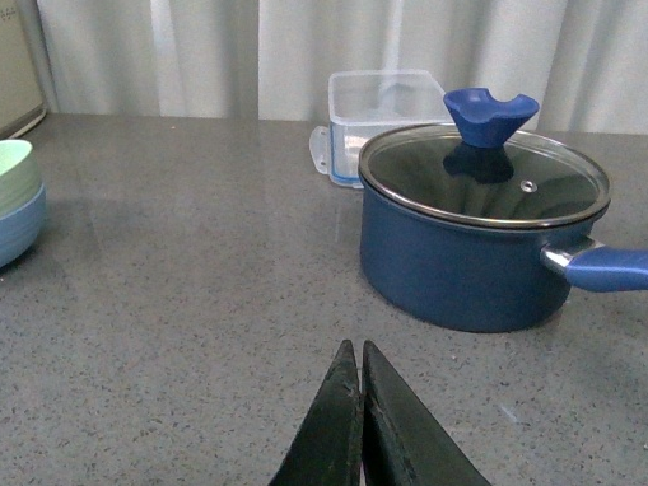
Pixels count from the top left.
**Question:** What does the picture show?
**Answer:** A robot gripper faces a speckled countertop holding a lidded blue pot, a clear container and some bowls.

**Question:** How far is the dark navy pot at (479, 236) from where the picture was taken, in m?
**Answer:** 0.293 metres

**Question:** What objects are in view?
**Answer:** Lidded pot, clear container, stacked bowls, curtain, gripper

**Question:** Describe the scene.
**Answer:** A blue pot with a glass lid sits on a speckled grey surface, with a clear plastic container behind it. Stacked bowls are partly visible at the left edge, and a pale curtain hangs in the background. Dark gripper fingers reach in from the bottom.

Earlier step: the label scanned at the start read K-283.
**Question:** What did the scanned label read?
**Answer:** K-283

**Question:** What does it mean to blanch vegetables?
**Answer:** Boil briefly, then cool in ice water

